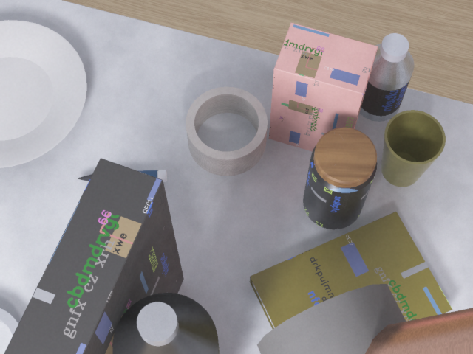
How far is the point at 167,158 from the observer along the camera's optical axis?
1018mm

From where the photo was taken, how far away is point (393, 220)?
3.151 feet

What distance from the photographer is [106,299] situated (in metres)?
0.651

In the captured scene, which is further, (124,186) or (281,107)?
(281,107)

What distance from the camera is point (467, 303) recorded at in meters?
0.946

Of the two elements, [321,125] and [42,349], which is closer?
[42,349]

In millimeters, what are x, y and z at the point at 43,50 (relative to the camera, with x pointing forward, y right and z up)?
(1066, -246, 161)

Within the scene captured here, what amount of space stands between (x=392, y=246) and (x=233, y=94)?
0.850 feet

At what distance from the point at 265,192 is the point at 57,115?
0.274 m

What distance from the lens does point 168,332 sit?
0.619 m

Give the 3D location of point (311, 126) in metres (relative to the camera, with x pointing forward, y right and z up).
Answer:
(0.962, 0.086, 0.058)

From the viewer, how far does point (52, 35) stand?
1065 mm

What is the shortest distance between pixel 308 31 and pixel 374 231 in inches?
9.47

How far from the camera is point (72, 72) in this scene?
1.048 m

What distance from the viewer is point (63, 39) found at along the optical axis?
3.482ft

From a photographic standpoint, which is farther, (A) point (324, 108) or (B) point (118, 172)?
(A) point (324, 108)

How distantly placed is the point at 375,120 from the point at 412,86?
2.682 ft
